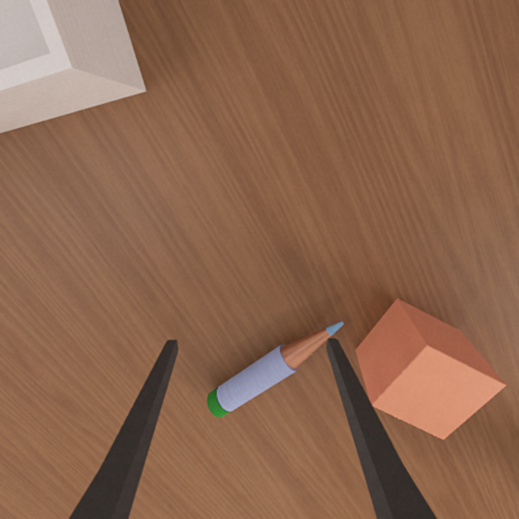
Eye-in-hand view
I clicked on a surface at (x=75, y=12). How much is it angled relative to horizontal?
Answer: Around 90 degrees.
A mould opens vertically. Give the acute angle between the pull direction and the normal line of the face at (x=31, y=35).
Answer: Around 0 degrees.
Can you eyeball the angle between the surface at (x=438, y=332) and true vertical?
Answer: Around 0 degrees.
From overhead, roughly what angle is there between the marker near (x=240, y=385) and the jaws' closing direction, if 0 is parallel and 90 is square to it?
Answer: Around 43 degrees.
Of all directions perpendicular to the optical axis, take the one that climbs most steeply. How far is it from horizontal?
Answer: Around 23 degrees.
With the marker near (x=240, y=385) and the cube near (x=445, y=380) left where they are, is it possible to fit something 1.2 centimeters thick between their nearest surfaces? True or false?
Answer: True.
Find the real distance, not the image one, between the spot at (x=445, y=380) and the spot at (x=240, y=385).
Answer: Around 11.7 centimeters.
